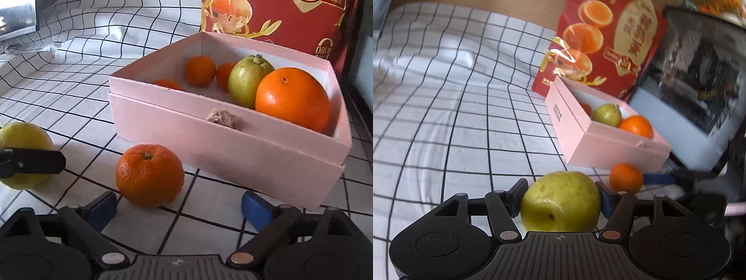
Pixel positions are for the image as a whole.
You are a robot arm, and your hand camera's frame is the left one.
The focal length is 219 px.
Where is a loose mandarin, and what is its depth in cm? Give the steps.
Pixel: (150, 174)
Endpoints: (115, 175), (184, 176)
Apparent span = √((184 − 115)² + (176 − 175)²) = 69 px
True span ≈ 4.6 cm
Depth = focal length × true span / apparent span = 219 × 4.6 / 69 = 14.6 cm
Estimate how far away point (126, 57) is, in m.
0.406
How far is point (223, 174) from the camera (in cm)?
17.0
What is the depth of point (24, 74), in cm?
38.9
